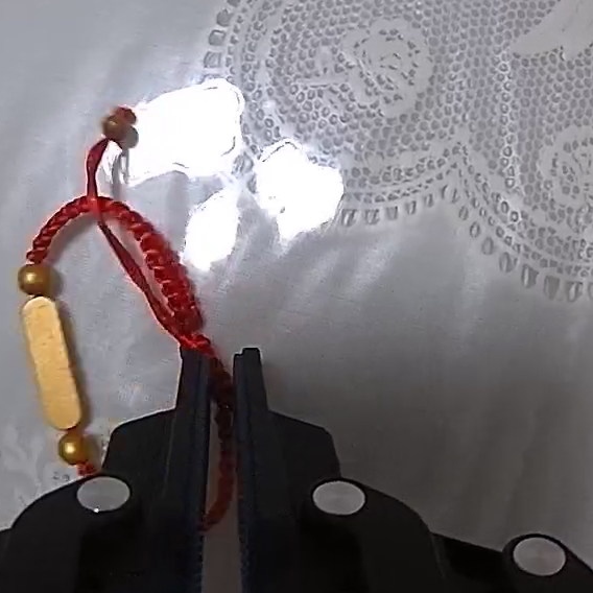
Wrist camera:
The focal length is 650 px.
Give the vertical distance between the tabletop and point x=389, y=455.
0.0 cm.
